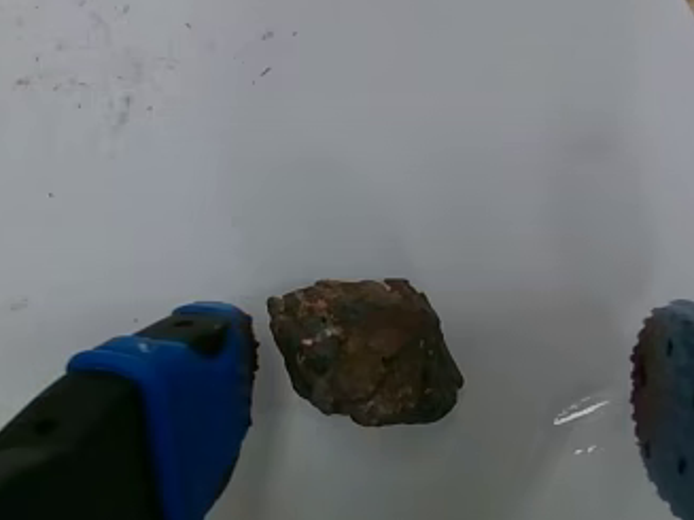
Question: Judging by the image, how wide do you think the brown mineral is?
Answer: 22 mm

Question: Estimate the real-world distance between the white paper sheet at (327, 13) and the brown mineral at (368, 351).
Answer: 43 mm

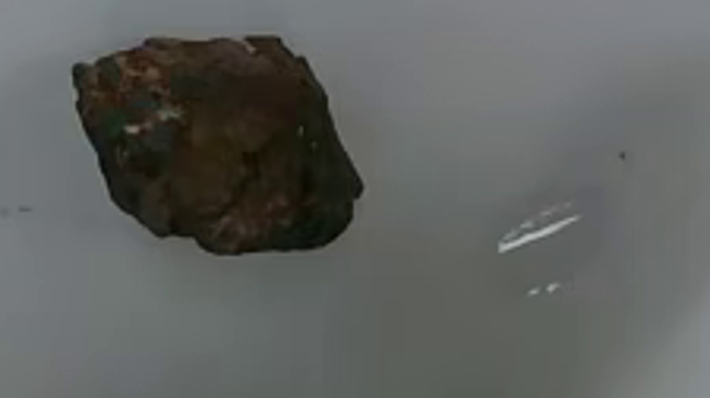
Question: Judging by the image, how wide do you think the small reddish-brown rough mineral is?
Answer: 22 mm

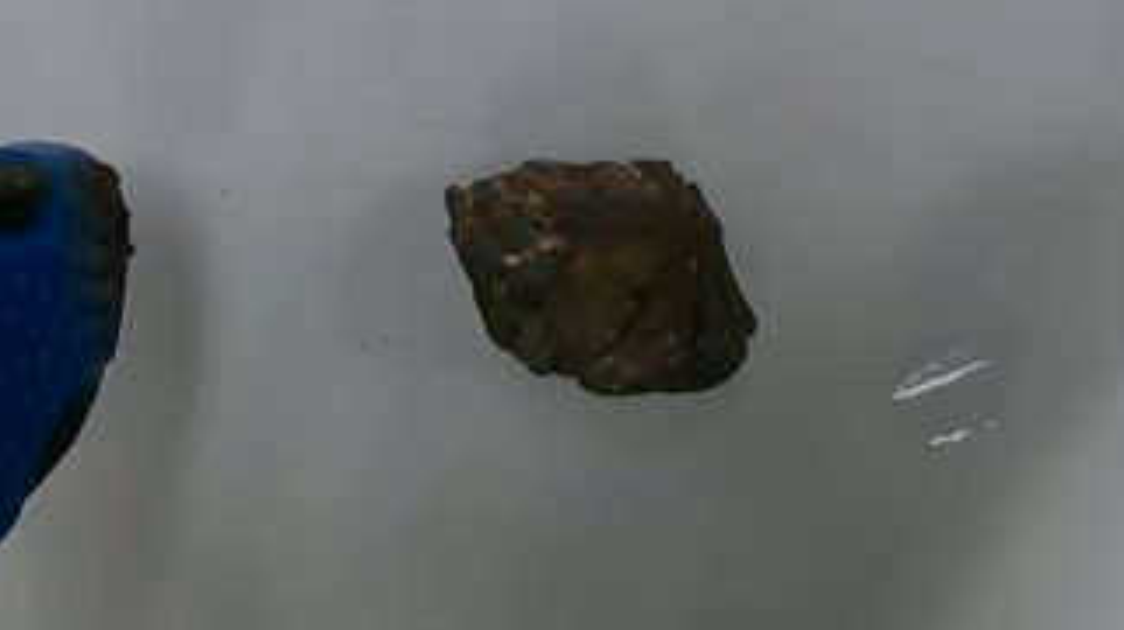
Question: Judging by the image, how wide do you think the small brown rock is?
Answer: 22 mm

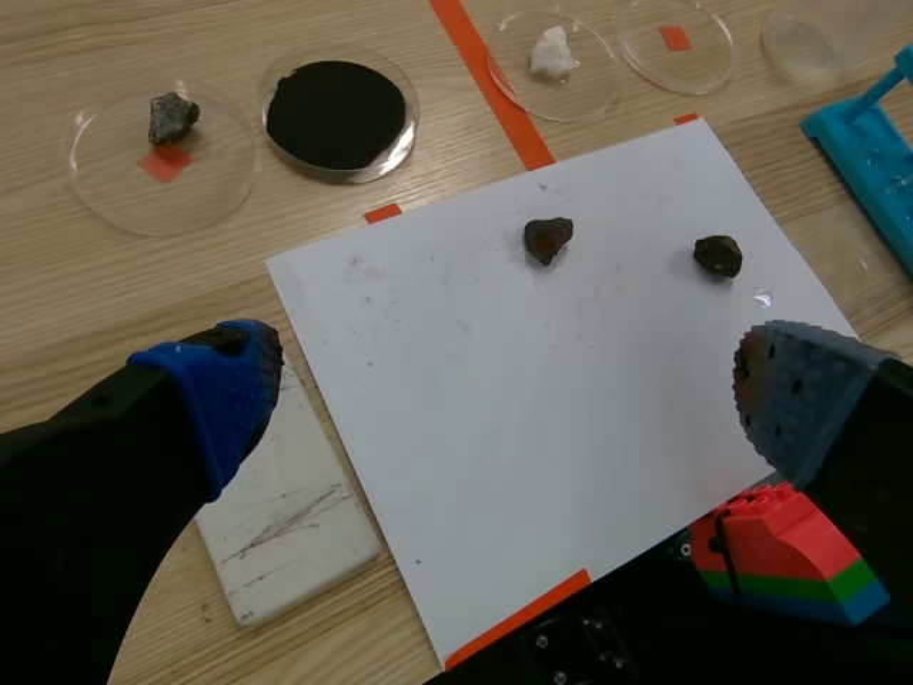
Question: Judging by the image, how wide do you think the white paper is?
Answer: 208 mm

